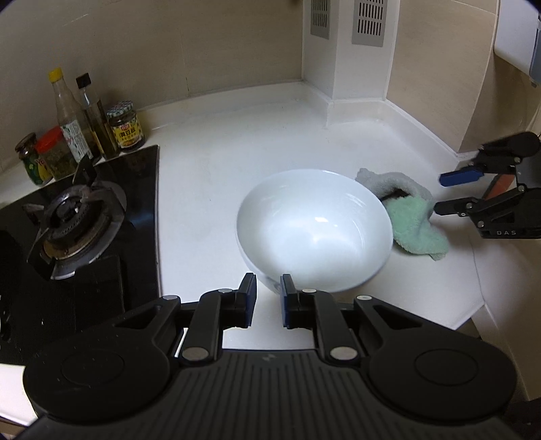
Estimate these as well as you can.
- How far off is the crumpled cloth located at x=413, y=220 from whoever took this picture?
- 27.0 cm
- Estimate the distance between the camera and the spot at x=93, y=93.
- 33.2 cm
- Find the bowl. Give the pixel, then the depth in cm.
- x=314, y=230, 31.2 cm
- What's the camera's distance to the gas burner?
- 27.3 cm
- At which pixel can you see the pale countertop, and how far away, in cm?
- x=216, y=176, 38.8 cm
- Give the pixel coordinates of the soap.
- I don't see the soap anywhere in the frame.
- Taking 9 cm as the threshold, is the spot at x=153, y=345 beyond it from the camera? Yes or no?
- No
